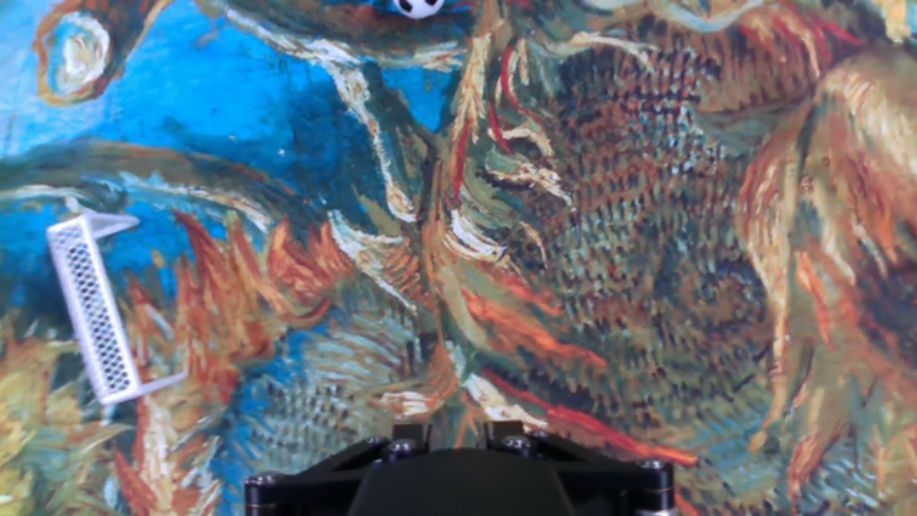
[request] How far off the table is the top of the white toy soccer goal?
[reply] 62 mm.
